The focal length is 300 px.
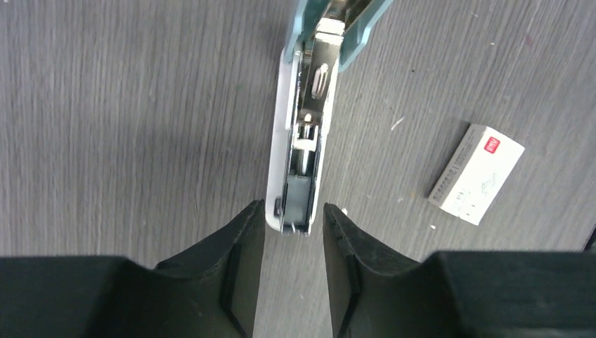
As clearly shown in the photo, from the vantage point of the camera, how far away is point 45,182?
0.528ft

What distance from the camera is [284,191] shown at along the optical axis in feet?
0.504

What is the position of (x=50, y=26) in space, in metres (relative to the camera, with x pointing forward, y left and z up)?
(0.141, 0.117, 0.068)

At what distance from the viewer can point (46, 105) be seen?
0.494 feet

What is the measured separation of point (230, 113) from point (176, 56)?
0.038 m

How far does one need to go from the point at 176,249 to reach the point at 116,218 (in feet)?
0.125

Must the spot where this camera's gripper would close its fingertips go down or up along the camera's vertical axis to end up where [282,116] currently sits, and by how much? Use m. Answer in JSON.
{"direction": "up", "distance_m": 0.045}

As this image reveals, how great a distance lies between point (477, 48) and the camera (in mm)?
173

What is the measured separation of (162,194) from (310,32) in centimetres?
11.9

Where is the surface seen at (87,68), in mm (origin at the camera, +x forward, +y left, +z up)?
(149, 104, 51)

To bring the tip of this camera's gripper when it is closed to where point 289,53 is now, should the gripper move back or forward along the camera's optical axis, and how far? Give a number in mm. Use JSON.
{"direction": "back", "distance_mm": 20}

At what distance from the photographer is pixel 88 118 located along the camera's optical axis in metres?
0.155

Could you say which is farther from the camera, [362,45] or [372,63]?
[372,63]

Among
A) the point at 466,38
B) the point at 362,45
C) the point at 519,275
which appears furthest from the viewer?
the point at 466,38

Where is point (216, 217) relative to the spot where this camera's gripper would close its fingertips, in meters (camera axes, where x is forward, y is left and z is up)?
(0.031, 0.046, -0.010)

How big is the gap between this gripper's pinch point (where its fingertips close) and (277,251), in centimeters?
5.5

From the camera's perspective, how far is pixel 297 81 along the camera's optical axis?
5.33 inches

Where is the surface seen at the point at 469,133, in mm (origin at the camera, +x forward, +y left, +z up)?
(183, -104, 23)

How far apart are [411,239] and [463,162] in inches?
2.41

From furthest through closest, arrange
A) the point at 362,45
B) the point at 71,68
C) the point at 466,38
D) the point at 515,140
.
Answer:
the point at 515,140 → the point at 466,38 → the point at 71,68 → the point at 362,45

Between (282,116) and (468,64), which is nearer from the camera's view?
(282,116)

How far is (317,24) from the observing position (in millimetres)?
109

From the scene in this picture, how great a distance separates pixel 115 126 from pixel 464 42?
197mm

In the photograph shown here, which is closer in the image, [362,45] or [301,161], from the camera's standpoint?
[362,45]

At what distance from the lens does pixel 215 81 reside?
0.521ft

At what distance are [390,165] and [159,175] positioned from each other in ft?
0.444

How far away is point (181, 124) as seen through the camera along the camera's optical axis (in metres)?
0.163
